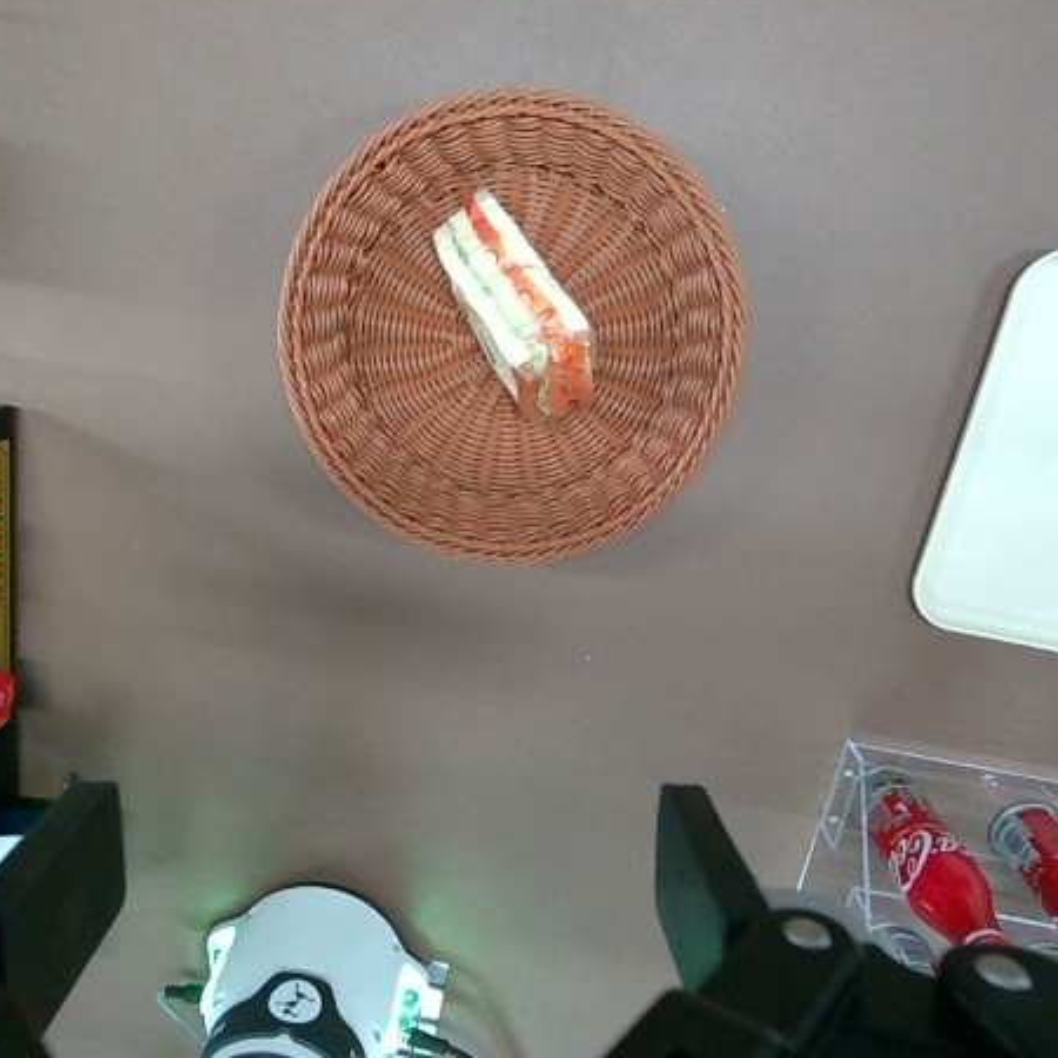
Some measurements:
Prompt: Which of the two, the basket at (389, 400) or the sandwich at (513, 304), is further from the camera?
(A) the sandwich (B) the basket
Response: B

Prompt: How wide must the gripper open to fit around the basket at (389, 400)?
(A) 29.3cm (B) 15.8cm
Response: A

